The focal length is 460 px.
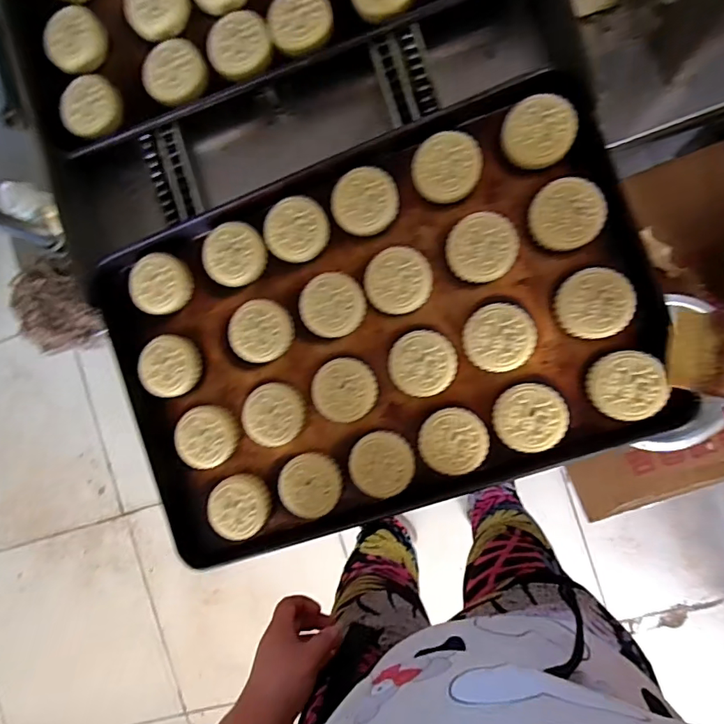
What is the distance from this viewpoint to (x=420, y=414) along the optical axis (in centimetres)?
53.4

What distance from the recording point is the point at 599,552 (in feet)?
3.82

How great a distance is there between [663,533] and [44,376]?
1.72 m

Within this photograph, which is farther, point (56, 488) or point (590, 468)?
point (56, 488)

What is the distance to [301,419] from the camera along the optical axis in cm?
53.3

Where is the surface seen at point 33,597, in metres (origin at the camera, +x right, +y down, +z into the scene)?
(-1.022, 0.734, 1.444)

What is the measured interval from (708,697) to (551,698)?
47.42 inches

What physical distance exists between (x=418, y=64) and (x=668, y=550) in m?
1.22

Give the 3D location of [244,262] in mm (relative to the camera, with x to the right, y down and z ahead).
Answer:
(-136, -116, 540)

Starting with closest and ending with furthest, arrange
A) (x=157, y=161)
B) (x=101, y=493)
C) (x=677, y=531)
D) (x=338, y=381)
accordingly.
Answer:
(x=338, y=381), (x=157, y=161), (x=677, y=531), (x=101, y=493)

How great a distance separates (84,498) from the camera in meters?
1.34

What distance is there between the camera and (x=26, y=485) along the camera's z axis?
138.1 centimetres

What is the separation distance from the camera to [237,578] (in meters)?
1.36

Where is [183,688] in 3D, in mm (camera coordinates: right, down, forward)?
(-503, 921, 1309)

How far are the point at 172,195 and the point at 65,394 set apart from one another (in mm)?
1012

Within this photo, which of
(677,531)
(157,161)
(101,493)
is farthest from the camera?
(101,493)

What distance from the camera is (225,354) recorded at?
56.3 centimetres

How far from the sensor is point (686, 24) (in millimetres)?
460

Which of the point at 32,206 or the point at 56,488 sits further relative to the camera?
the point at 56,488

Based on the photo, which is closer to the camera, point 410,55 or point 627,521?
point 410,55

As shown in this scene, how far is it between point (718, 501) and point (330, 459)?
107.2cm

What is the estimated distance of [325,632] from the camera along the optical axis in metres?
0.50

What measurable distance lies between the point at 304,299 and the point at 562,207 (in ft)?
0.95
